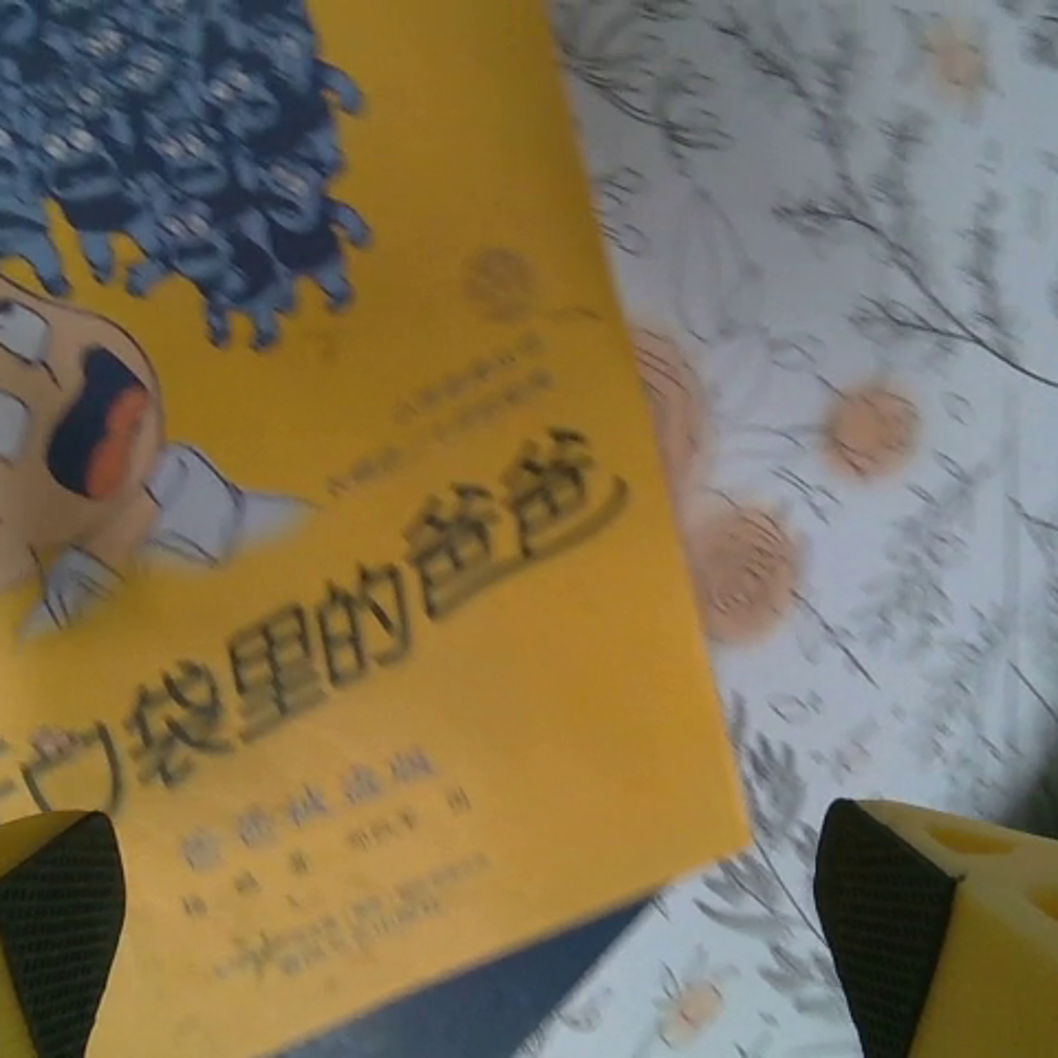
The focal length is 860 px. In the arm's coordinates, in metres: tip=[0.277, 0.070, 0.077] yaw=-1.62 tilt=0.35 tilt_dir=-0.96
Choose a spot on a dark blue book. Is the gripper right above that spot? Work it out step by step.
Dark blue book: pixel (512, 990)
Where the gripper would land: (396, 704)
Gap right in the image ≈ 0.023 m
Gap up in the image ≈ -0.067 m
Image right, in the arm's axes = (cos(yaw), sin(yaw)) = (cos(-1.62), sin(-1.62)) = (-0.049, -0.999)
Image up, in the arm's axes = (-sin(yaw), cos(yaw)) = (0.999, -0.049)
Move = gap right × image right + gap up × image up = 0.023 × (-0.049, -0.999) + (-0.067) × (0.999, -0.049) = (-0.068, -0.020) m
Goal = tip + move = (0.277, 0.070) + (-0.068, -0.020) = (0.209, 0.050) m
Distance to move = √((-0.068)² + (-0.020)²) = 0.071 m
Lined up (within 0.02 m)? 0.071 ≥ 0.02, so no
